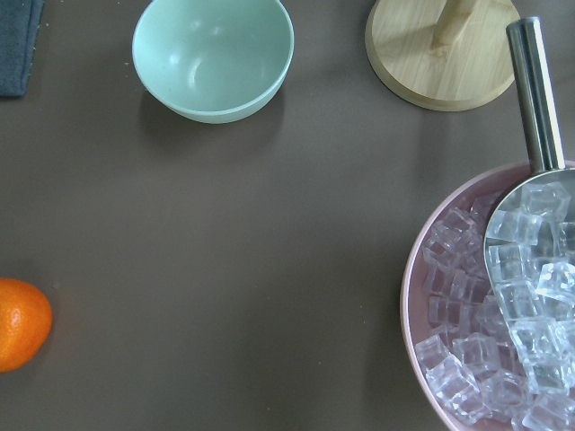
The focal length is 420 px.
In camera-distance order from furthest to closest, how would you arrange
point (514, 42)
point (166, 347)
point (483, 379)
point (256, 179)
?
point (256, 179) > point (166, 347) > point (483, 379) > point (514, 42)

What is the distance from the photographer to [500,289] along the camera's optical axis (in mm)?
264

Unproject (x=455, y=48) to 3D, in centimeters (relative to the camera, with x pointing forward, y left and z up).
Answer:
(39.1, -15.8, 15.6)

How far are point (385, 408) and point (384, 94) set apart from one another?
0.276m

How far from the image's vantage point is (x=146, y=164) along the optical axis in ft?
1.257

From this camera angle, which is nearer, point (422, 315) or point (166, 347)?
point (422, 315)

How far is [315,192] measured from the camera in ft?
1.225

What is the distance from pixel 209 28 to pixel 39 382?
1.126 ft

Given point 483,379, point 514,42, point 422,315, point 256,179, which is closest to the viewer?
point 514,42

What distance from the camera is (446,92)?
1.250 feet

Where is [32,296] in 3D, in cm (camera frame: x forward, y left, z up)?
(33.0, 20.4, -6.6)

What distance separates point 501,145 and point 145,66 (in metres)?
0.323

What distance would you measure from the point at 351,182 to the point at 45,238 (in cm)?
27.8

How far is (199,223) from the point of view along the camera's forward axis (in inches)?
14.55

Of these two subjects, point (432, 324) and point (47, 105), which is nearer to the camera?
point (432, 324)

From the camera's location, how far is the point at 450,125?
1.266 feet

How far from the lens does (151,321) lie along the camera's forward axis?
13.84 inches

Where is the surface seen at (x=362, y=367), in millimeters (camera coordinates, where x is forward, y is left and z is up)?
(339, -60, -125)

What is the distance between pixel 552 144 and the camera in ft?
0.827

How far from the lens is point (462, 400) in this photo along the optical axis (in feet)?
0.895

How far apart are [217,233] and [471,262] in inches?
8.14

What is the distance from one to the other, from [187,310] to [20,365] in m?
0.131

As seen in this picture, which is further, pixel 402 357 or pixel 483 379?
pixel 402 357
